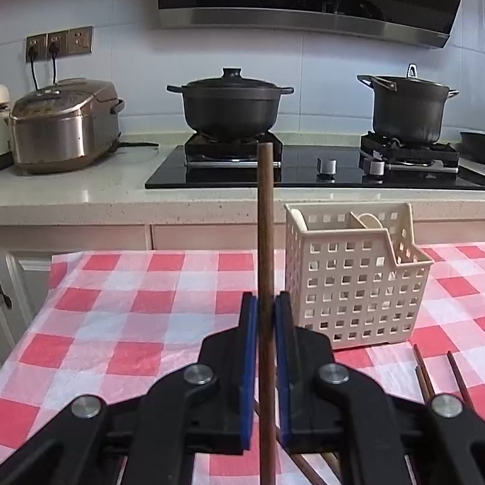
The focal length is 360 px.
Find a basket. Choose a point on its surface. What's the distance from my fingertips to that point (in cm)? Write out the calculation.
Where the fingertips would meet: pixel (265, 309), depth ≈ 13.1 cm
Basket: pixel (356, 281), depth ≈ 34.2 cm
Forward = object depth − fingertip depth = 34.2 − 13.1 = 21.1 cm
Right of the fingertips ≈ 8.8 cm
Down from the fingertips ≈ 3.0 cm
Straight-line distance = √(forward² + right² + down²) = √(21.1² + 8.8² + 3.0²) = 23.1 cm
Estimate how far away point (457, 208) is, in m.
0.62
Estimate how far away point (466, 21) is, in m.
1.06
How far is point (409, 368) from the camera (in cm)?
34.2
